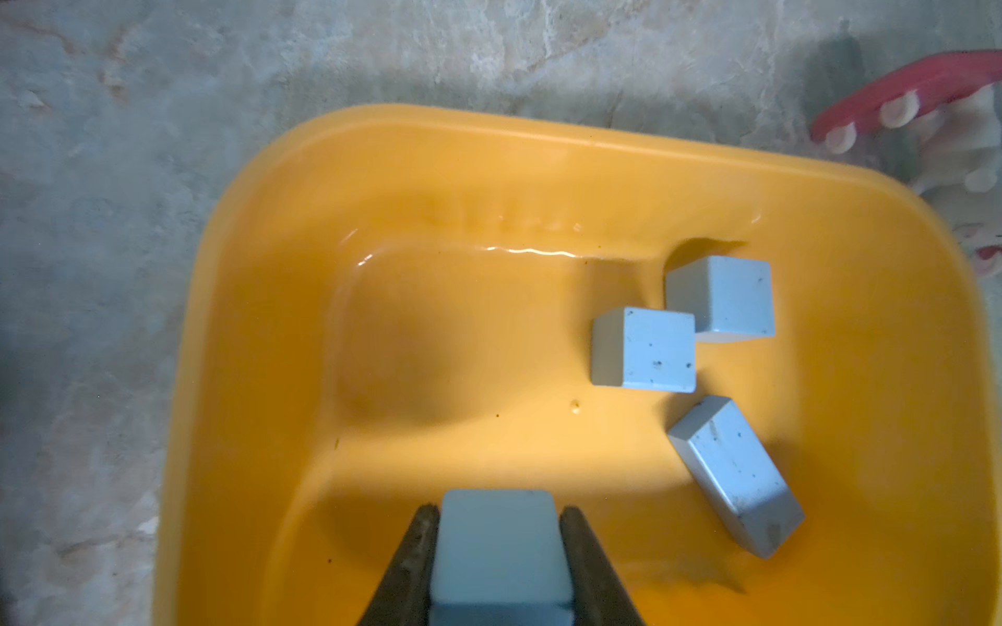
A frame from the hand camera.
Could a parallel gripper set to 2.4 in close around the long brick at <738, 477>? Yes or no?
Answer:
yes
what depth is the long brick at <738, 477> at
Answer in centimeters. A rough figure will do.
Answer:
15 cm
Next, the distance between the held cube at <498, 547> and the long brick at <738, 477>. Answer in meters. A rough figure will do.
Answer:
0.13 m
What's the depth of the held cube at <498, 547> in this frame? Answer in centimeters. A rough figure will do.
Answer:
8 cm
